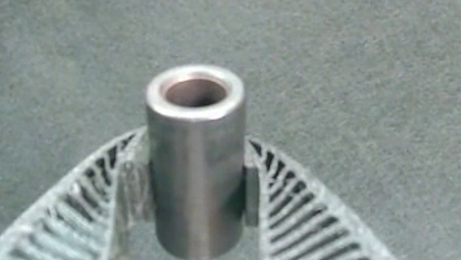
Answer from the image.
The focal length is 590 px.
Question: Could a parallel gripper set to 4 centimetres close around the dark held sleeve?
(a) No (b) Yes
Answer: (b)

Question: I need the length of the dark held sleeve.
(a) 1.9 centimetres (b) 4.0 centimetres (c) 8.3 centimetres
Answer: (b)

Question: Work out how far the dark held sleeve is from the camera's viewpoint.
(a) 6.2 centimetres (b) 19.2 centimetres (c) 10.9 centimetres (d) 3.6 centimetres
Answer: (c)

